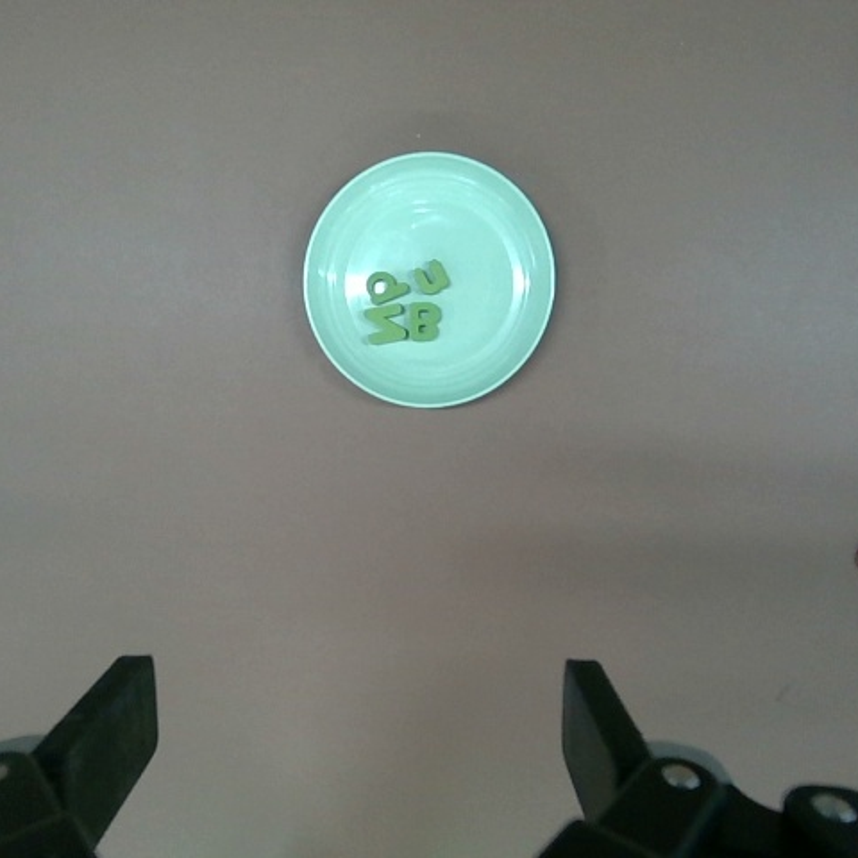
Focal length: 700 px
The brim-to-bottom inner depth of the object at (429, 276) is 0.019m.
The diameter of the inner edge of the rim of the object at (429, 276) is 0.188m.
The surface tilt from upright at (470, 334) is 88 degrees.
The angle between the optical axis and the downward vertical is 7 degrees.
